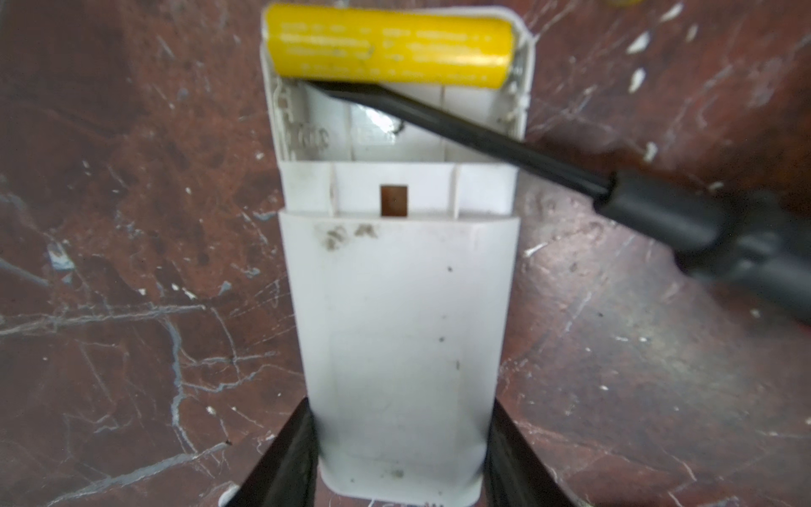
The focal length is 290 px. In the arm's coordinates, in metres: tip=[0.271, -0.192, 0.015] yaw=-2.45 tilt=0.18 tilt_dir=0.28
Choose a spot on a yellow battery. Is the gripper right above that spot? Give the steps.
Yellow battery: at (325, 43)
Where the gripper would land: (402, 417)
Offset right in the image ≈ -0.010 m
Offset up in the image ≈ 0.096 m
Image right, in the arm's axes = (cos(yaw), sin(yaw)) = (cos(-2.45), sin(-2.45)) = (-0.770, -0.638)
Image up, in the arm's axes = (-sin(yaw), cos(yaw)) = (0.638, -0.770)
Move = offset right × image right + offset up × image up = -0.010 × (-0.770, -0.638) + 0.096 × (0.638, -0.770) = (0.069, -0.068) m
New position = tip + move = (0.271, -0.192) + (0.069, -0.068) = (0.340, -0.260) m
Distance to move = √(0.069² + (-0.068)²) = 0.097 m
Lined up (within 0.02 m)? 0.097 ≥ 0.02, so no
